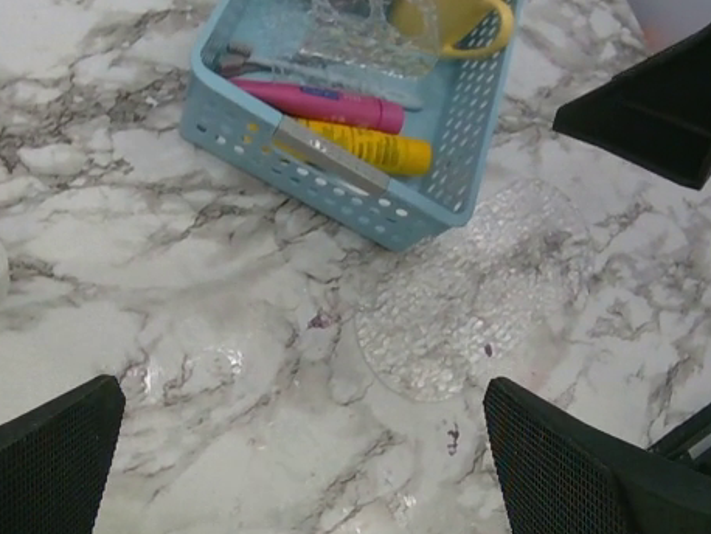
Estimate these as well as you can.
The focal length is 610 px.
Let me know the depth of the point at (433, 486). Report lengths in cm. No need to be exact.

The distance from the camera to the point at (433, 486) is 43 cm.

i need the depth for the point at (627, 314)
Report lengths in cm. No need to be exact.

Measured from the camera, the point at (627, 314) is 60 cm away.

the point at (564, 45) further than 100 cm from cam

no

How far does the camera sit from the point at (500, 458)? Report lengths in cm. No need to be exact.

Looking through the camera, the point at (500, 458) is about 14 cm away.

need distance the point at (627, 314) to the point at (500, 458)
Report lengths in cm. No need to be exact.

The distance of the point at (627, 314) from the point at (500, 458) is about 51 cm.

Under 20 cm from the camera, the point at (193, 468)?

no

